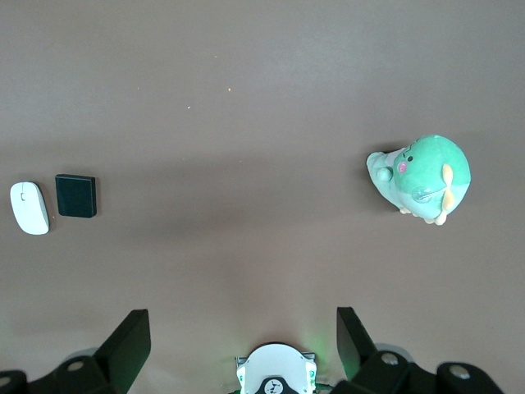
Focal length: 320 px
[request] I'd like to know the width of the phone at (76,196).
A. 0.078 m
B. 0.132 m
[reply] A
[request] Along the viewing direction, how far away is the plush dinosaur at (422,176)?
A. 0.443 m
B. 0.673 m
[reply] A
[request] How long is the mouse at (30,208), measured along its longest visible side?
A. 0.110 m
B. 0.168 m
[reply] A
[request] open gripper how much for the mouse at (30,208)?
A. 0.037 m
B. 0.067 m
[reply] B
